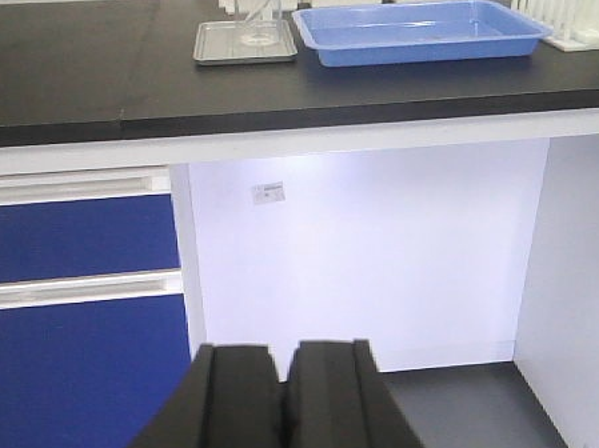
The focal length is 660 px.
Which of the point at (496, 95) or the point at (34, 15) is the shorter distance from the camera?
the point at (496, 95)

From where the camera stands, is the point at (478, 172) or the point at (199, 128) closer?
the point at (199, 128)

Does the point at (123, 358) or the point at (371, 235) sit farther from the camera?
the point at (371, 235)

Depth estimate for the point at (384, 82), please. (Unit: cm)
81.7 cm

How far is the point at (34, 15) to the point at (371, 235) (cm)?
75.4 cm

